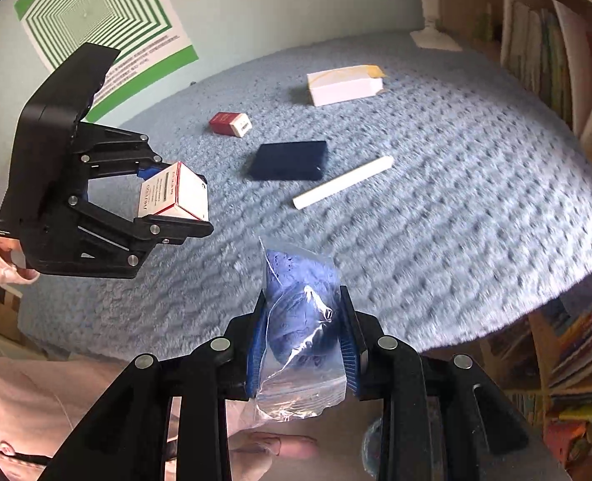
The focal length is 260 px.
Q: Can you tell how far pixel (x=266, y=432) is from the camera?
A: Roughly 77.8 centimeters
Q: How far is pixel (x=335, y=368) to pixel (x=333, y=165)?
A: Roughly 23.3 centimeters
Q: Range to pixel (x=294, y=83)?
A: Roughly 42.1 centimeters
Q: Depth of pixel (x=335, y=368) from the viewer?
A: Roughly 11.0 centimeters
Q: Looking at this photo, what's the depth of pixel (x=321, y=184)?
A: Roughly 27.8 centimeters
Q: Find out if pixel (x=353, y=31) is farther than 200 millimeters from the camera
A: Yes
